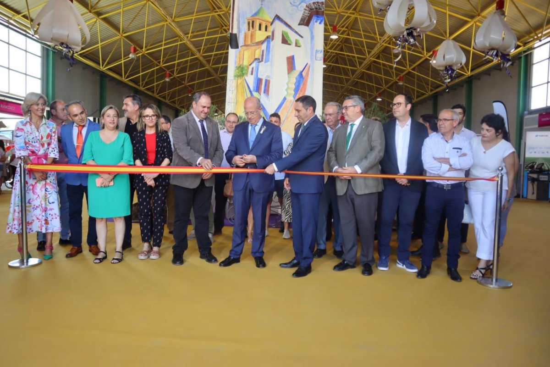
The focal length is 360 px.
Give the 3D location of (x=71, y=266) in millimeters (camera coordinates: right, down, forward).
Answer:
(-1905, 774, 3363)

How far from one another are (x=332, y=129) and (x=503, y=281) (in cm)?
239

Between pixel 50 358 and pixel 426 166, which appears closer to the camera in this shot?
pixel 50 358

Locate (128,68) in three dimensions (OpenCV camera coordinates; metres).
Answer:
(-7.14, -5.58, 17.48)

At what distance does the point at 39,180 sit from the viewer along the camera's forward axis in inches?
139

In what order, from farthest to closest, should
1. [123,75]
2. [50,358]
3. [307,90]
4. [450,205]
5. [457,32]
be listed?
1. [123,75]
2. [457,32]
3. [307,90]
4. [450,205]
5. [50,358]

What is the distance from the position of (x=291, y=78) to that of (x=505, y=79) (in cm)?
1154

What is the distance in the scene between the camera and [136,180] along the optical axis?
3.71m

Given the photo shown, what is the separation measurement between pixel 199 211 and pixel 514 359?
274cm

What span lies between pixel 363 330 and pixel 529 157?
13.4m

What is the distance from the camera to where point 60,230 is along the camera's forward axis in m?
3.75

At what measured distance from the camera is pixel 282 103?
676 cm

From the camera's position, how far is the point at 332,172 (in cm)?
348

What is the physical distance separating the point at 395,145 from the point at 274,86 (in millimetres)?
3825

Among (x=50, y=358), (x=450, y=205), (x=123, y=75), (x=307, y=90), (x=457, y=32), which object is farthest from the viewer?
(x=123, y=75)

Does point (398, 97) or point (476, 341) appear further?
point (398, 97)

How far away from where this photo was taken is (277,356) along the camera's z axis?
6.17 feet

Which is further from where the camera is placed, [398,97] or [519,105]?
[519,105]

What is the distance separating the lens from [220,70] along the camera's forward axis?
70.1 ft

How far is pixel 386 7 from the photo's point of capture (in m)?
4.71

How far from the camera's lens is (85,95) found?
52.5ft

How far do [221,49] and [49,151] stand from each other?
52.8ft

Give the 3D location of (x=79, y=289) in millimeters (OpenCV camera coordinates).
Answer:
(-1508, 816, 2768)
